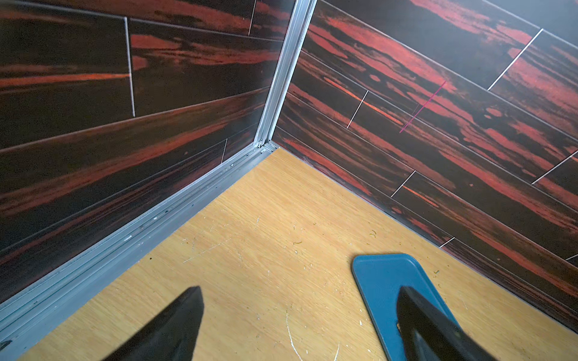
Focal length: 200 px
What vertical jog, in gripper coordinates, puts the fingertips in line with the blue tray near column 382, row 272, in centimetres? The up/down offset of the blue tray near column 382, row 272 from the tool axis, in the end effector's frame, is 29.2 centimetres down.
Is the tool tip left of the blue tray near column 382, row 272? yep
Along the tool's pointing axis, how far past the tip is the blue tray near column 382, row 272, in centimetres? The gripper's remaining advance to be level with the blue tray near column 382, row 272 is 26.4 centimetres.
